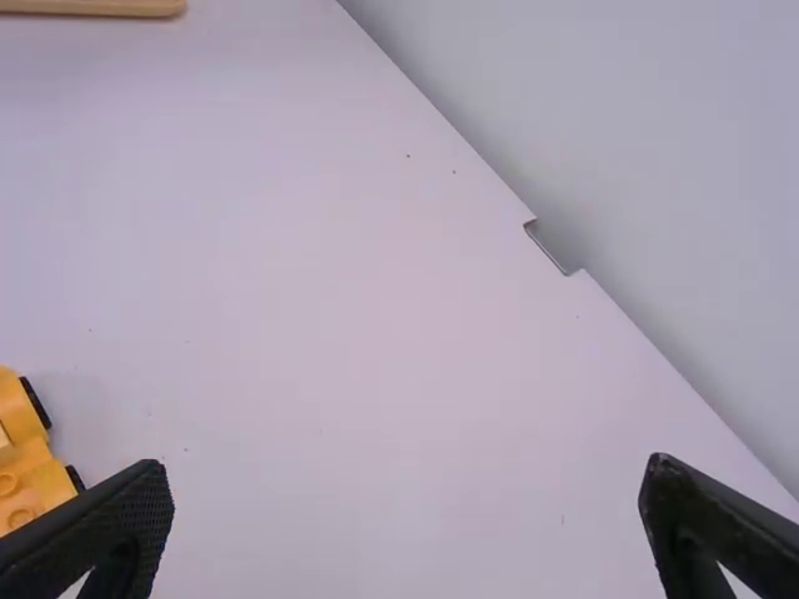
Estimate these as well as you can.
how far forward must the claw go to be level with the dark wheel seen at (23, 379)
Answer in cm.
10.8

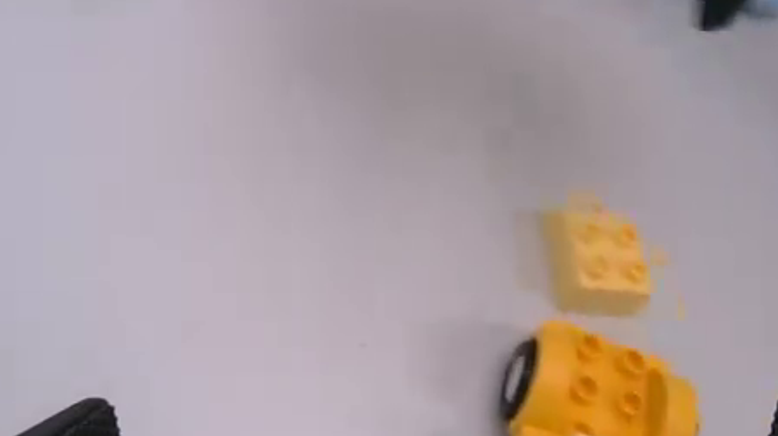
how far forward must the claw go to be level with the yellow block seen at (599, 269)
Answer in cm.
14.5

